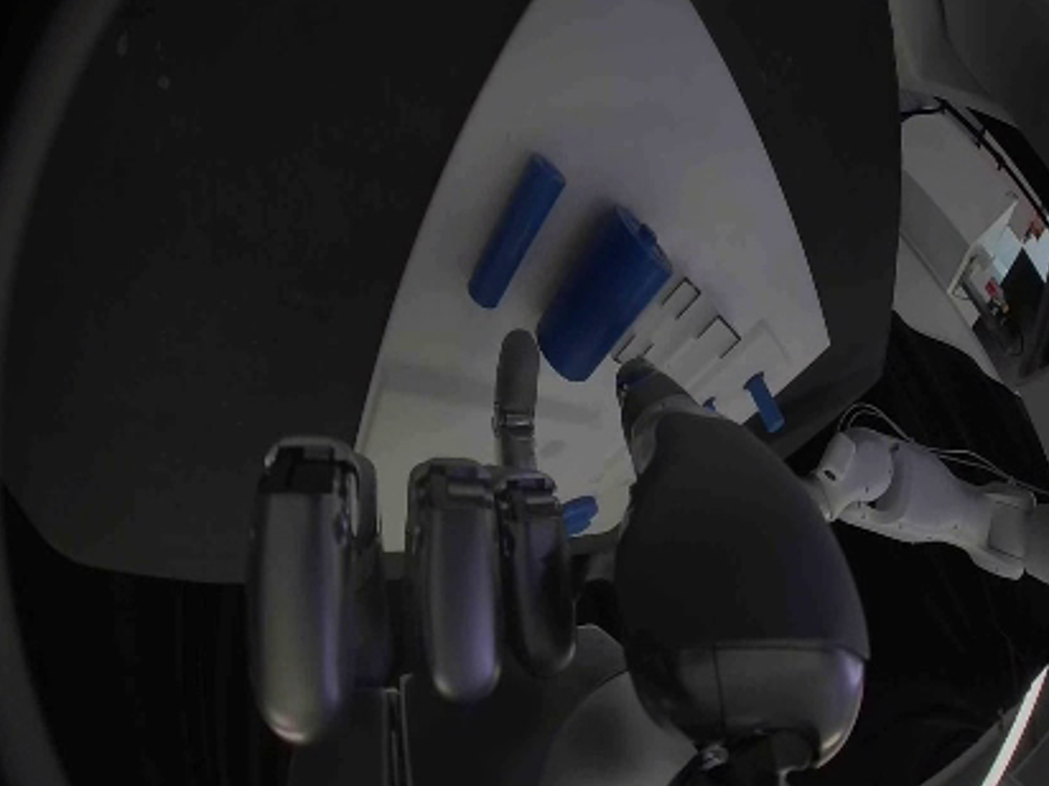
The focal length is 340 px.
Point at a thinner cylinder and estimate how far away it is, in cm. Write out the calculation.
Pixel: (515, 232)
Edge pixels: (476, 301), (551, 163)
Size in pixels = sqrt((551 - 476)^2 + (301 - 163)^2) = 157 px
Actual size ≈ 5.1 cm
Depth = focal length * actual size / size in pixels = 340 * 5.1 / 157 = 11.0 cm
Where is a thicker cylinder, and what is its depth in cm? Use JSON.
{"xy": [604, 291], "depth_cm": 12.9}
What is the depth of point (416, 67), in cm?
7.6
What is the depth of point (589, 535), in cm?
50.1
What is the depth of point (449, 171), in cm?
10.0
